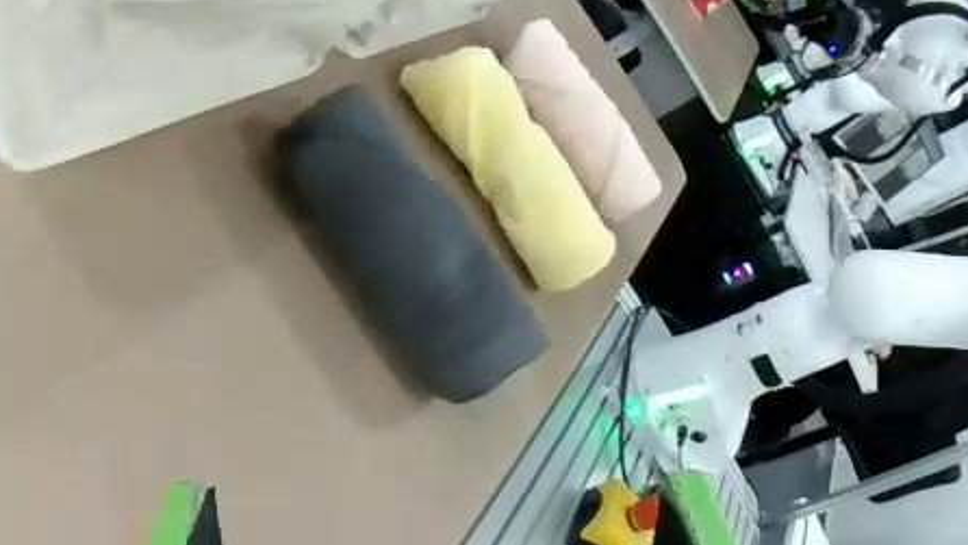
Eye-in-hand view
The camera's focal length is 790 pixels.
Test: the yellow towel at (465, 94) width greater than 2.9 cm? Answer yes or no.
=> yes
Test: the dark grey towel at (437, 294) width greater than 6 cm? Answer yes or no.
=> yes
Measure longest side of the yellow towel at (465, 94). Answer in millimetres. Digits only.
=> 214
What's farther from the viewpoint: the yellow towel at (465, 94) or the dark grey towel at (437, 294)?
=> yellow towel
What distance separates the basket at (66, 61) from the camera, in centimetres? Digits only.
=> 33.2
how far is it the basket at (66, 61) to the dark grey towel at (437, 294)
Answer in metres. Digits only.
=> 0.250
